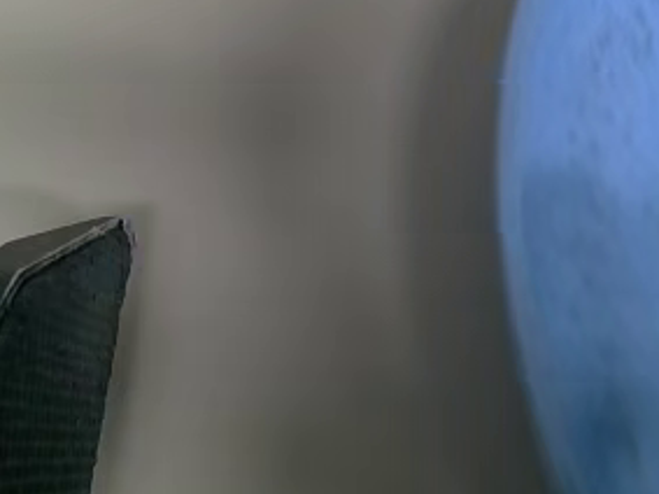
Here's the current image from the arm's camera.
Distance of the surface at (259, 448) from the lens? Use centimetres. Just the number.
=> 10.6
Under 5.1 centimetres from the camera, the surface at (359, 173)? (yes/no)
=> No.
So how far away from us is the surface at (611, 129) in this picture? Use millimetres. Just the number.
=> 117
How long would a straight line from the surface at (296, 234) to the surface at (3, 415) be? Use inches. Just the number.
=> 2.1
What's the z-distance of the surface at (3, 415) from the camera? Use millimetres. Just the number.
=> 71
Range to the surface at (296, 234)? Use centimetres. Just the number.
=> 11.7
